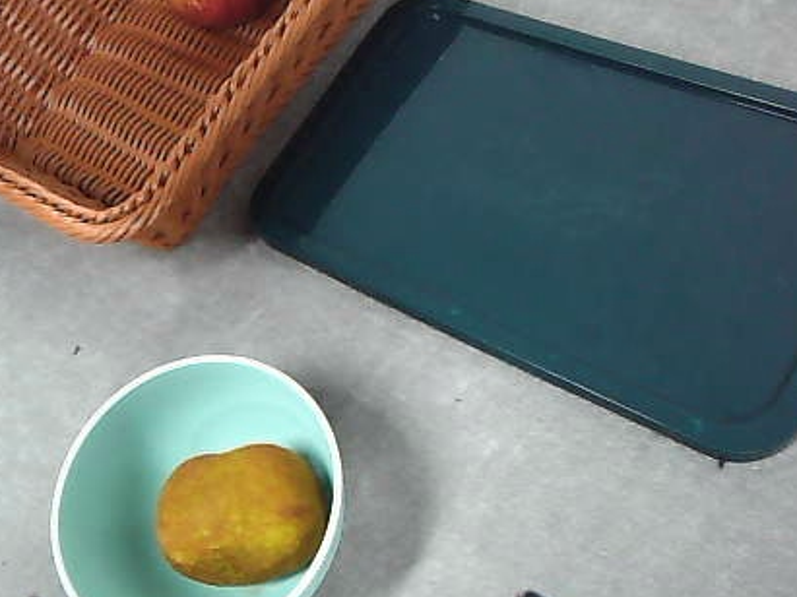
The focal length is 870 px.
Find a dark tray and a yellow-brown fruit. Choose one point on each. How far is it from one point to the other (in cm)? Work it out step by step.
Dark tray: pixel (576, 206), depth ≈ 39.1 cm
Yellow-brown fruit: pixel (241, 514), depth ≈ 33.6 cm
Gap in the image plane ≈ 19.7 cm
Depth gap = 39.1 − 33.6 = 5.5 cm
Straight-line distance = √(gap in the image plane² + depth gap²) = √(19.7² + 5.5²) = 20.5 cm
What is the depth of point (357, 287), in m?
0.41
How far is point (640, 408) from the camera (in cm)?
34.6
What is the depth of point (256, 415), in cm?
37.6
